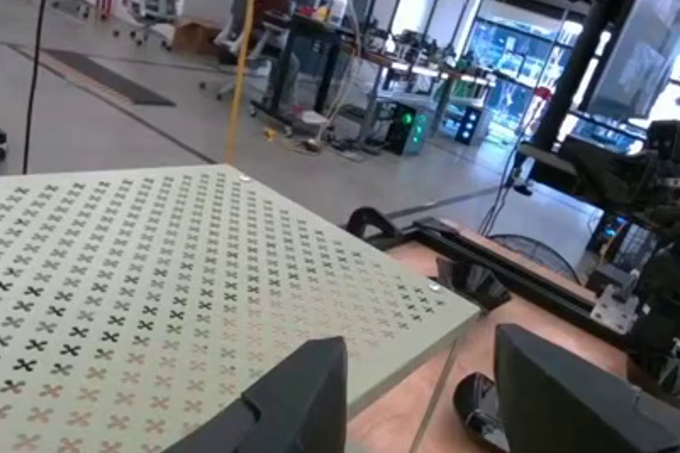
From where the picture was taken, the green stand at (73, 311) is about eight inches away.
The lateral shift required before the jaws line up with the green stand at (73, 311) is five inches left.
